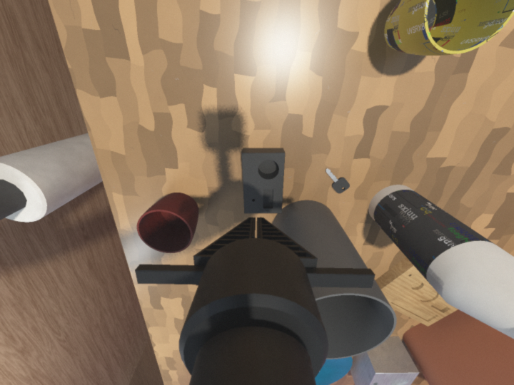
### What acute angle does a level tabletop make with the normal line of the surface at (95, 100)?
Approximately 90 deg.

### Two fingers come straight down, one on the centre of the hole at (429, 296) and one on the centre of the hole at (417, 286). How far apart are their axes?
Approximately 0.041 m.

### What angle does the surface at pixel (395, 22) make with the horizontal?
Approximately 79 deg.

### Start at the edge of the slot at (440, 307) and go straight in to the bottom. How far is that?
Approximately 0.006 m.

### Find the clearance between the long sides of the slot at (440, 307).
Approximately 0.015 m.

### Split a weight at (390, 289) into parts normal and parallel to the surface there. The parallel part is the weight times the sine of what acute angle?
Approximately 1 deg.

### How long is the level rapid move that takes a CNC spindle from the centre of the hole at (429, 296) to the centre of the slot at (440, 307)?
Approximately 0.045 m.

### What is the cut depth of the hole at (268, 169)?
Approximately 0.019 m.

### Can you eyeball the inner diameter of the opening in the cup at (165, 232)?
Approximately 0.062 m.

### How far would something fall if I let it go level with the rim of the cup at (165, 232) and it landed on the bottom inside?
Approximately 0.049 m.

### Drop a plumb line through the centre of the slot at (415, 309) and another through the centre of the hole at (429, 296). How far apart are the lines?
Approximately 0.038 m.

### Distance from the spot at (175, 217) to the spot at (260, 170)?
Approximately 0.143 m.

